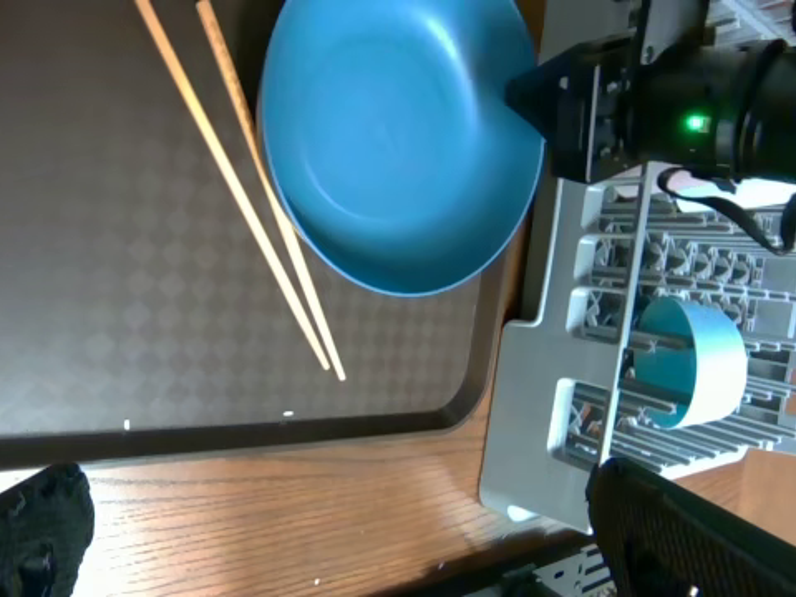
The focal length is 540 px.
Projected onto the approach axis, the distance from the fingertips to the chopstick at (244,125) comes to 251 millimeters.
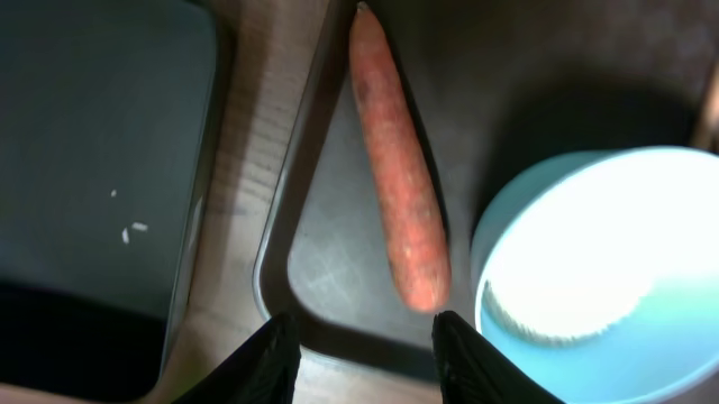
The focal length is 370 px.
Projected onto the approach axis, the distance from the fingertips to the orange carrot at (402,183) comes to 67 millimeters.
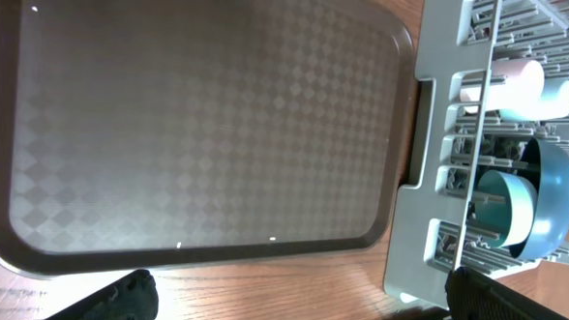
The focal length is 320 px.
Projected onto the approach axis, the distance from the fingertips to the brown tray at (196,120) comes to 211 millimeters.
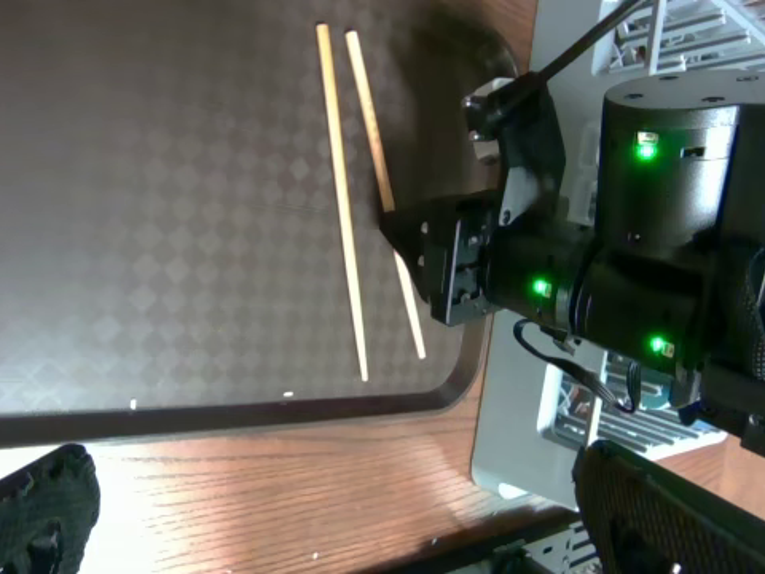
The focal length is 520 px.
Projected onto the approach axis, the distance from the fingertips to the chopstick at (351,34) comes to 307 millimeters.
